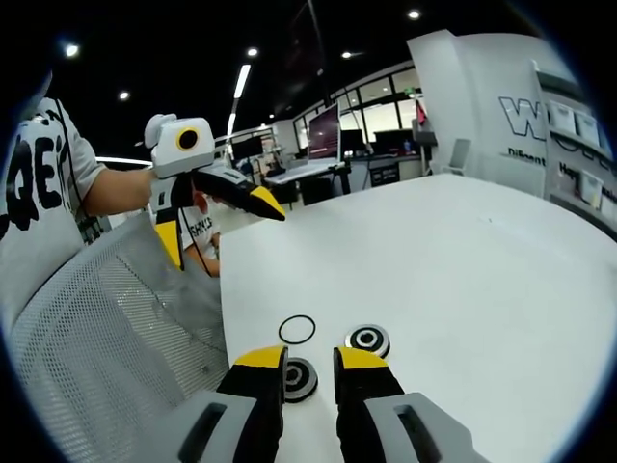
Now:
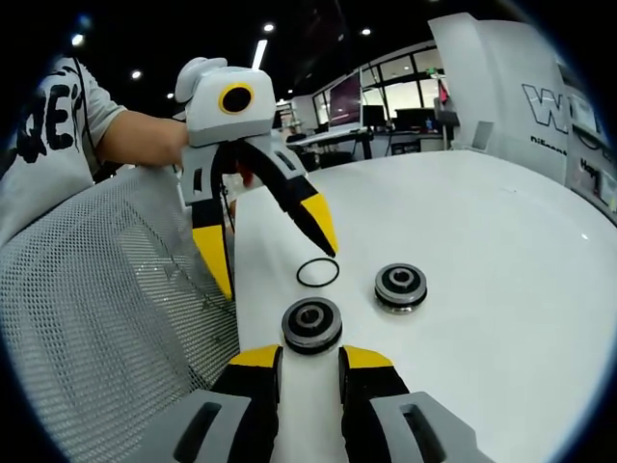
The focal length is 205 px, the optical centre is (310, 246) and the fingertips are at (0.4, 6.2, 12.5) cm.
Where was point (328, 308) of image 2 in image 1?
[305, 367]
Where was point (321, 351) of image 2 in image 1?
[301, 400]
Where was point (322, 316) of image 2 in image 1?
[300, 375]
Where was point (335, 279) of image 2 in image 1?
[312, 336]
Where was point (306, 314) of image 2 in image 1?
[288, 373]
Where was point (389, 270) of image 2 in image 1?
[357, 332]
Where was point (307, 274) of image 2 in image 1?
[287, 331]
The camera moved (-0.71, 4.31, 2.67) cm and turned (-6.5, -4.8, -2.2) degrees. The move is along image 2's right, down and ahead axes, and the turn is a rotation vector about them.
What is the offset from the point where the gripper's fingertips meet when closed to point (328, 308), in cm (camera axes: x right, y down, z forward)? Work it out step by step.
In image 1: (305, 367)
Lens distortion: too large to triangulate
Estimated depth ≈ 14.1 cm
Right of the camera = (x − centre x) × depth ÷ focal length = (328 − 310) × 14.1 ÷ 205 = 1.2 cm
Down from the camera = (y − centre y) × depth ÷ focal length = (308 − 246) × 14.1 ÷ 205 = 4.3 cm
From the fingertips = (right, down, depth) − fingertips = (1.2, 4.3, 14.1) − (0.4, 6.2, 12.5) = (0.8, -1.9, 1.6) cm
Between the fingers? no
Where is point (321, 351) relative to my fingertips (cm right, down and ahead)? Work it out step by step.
In image 1: (301, 400)
Lens distortion: too large to triangulate
Estimated depth ≈ 12.4 cm
Right of the camera ≈ 0.7 cm
Down from the camera ≈ 7.0 cm
From the fingertips = (right, down, depth) − fingertips = (0.7, 7.0, 12.4) − (0.4, 6.2, 12.5) = (0.3, 0.8, -0.1) cm
Between the fingers? yes
